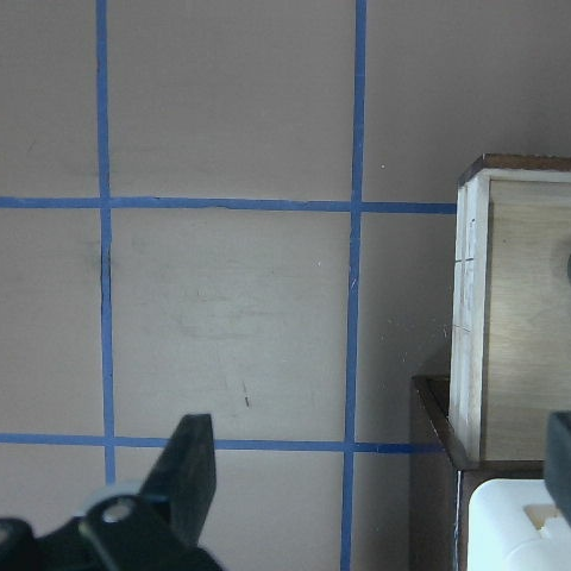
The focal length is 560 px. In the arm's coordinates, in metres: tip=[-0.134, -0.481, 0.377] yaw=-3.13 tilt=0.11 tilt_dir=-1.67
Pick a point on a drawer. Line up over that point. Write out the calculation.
Drawer: at (521, 356)
Where the gripper would land: (356, 287)
Gap right in the image ≈ 0.121 m
Gap up in the image ≈ -0.040 m
Image right, in the arm's axes = (cos(yaw), sin(yaw)) = (cos(-3.13), sin(-3.13)) = (-1.000, -0.012)
Image up, in the arm's axes = (-sin(yaw), cos(yaw)) = (0.012, -1.000)
Move = gap right × image right + gap up × image up = 0.121 × (-1.000, -0.012) + (-0.040) × (0.012, -1.000) = (-0.121, 0.039) m
Target = tip + move = (-0.134, -0.481) + (-0.121, 0.039) = (-0.255, -0.442) m
Distance to move = √((-0.121)² + 0.039²) = 0.127 m
Lined up already (within 0.02 m)? 0.127 ≥ 0.02, so no
